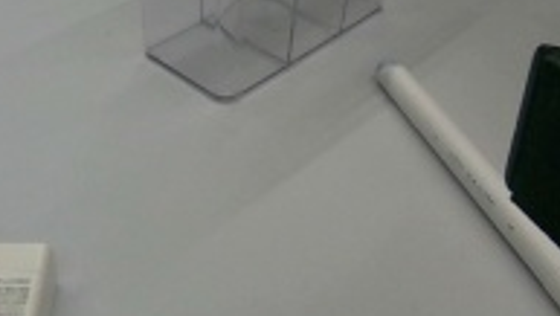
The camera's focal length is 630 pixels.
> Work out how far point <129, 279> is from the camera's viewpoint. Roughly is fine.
210 mm
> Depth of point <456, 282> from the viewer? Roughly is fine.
224 mm
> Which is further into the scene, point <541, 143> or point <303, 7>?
point <303, 7>
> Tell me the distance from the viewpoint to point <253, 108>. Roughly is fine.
282 mm
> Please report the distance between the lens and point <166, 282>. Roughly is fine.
211 mm
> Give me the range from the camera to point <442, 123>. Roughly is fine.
266 mm
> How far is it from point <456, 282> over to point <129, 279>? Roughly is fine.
108 mm
